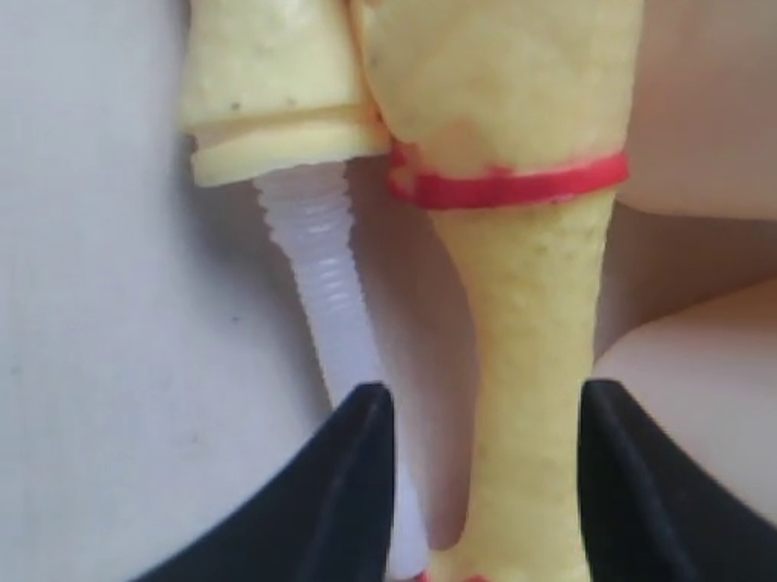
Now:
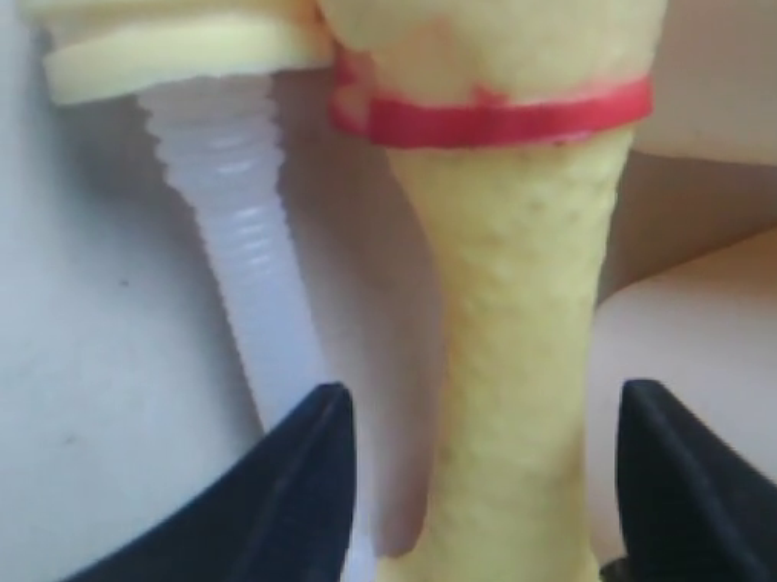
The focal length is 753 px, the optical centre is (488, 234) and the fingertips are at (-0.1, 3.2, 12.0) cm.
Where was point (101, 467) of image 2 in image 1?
[215, 462]
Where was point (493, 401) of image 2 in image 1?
[516, 404]
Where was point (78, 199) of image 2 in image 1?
[208, 256]
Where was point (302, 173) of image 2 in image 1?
[368, 236]
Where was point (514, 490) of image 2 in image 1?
[535, 478]
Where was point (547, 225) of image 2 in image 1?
[550, 264]
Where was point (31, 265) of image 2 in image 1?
[172, 304]
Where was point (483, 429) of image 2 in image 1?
[509, 428]
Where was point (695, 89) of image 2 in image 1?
[679, 160]
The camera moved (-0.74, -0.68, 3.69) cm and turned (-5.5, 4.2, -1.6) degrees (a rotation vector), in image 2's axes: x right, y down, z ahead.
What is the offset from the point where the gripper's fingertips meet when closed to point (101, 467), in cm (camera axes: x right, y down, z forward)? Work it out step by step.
In image 1: (215, 462)
Lens distortion: small
With the camera's turn undone = (215, 462) rotated by (5.5, -4.2, 1.6) degrees = (153, 382)
Parallax in y = 382 - 467 = -85 px
Pixels from centre = 382 - 234 = 148 px
Depth = (focal length · move down - pixels from centre · move ahead) / parallax = (753 · (-0.68) - 148 · 3.69) / (-85) = (-512.04 - 546.12) / (-85) = -1058.16 / (-85) = 12.4 cm
Right of the camera = (x - centre x) · depth / focal length = (101 - 488) · 12.4 / 753 = -6.4 cm
Down from the camera = (y - centre y) · depth / focal length = (467 - 234) · 12.4 / 753 = 3.8 cm
From the fingertips = (right, down, depth) - fingertips = (-6.4, 3.8, 12.4) - (-0.1, 3.2, 12.0) = (-6.3, 0.6, 0.4) cm
If I closed now, would that point be between the fingertips? no
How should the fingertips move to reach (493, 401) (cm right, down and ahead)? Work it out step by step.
In image 1: (516, 404)
Lens distortion: small
With the camera's turn undone = (516, 404) rotated by (5.5, -4.2, 1.6) degrees = (457, 329)
Parallax in y = 329 - 401 = -72 px
Pixels from centre = 329 - 234 = 95 px
Depth = (focal length · move down - pixels from centre · move ahead) / parallax = (753 · (-0.68) - 95 · 3.69) / (-72) = (-512.04 - 350.55) / (-72) = -862.59 / (-72) = 12.0 cm
Right of the camera = (x - centre x) · depth / focal length = (493 - 488) · 12.0 / 753 = 0.1 cm
Down from the camera = (y - centre y) · depth / focal length = (401 - 234) · 12.0 / 753 = 2.7 cm
From the fingertips = (right, down, depth) - fingertips = (0.1, 2.7, 12.0) - (-0.1, 3.2, 12.0) = (0.2, -0.5, 0.0) cm
If I closed now, would that point be between the fingertips? yes
